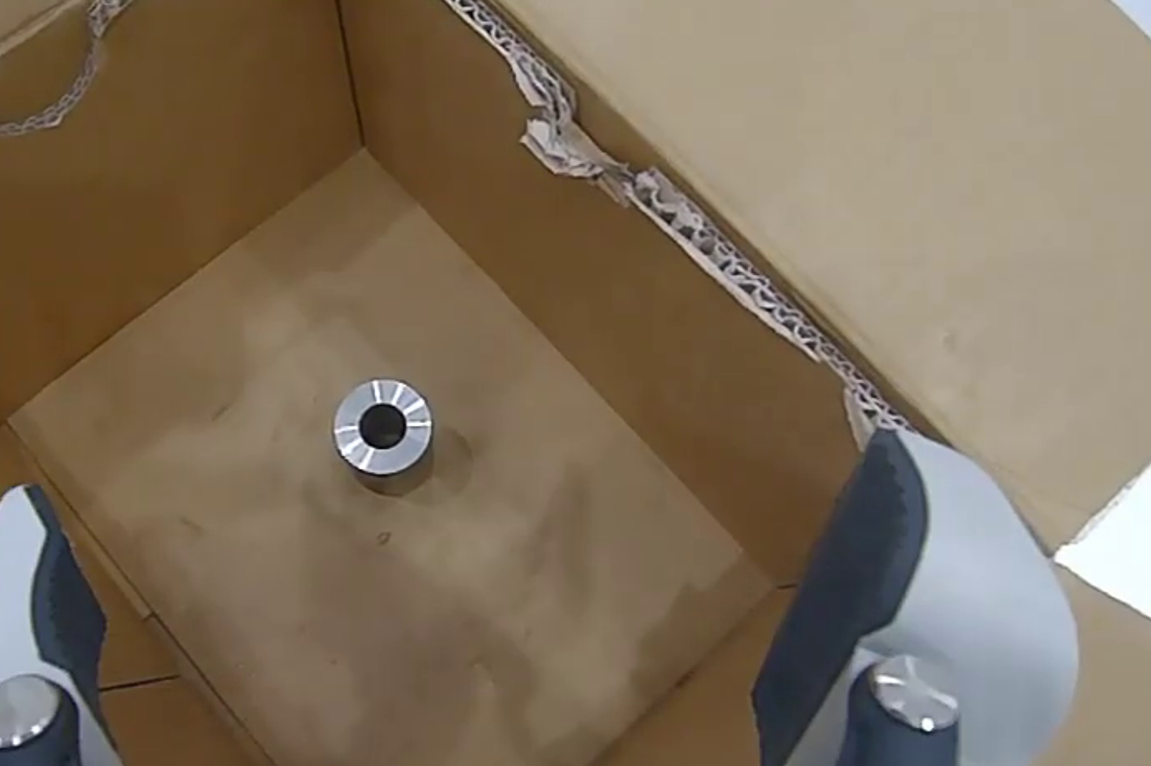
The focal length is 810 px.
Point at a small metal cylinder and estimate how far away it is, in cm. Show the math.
Position in the image: (385, 421)
Endpoints: (332, 435), (432, 435)
Apparent span = 432 - 332 = 100 px
Physical span ≈ 3.8 cm
Distance = focal length * physical span / apparent span = 810 * 3.8 / 100 = 30.8 cm
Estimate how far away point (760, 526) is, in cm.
32.5
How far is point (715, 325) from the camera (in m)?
0.25
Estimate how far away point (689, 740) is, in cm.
27.9
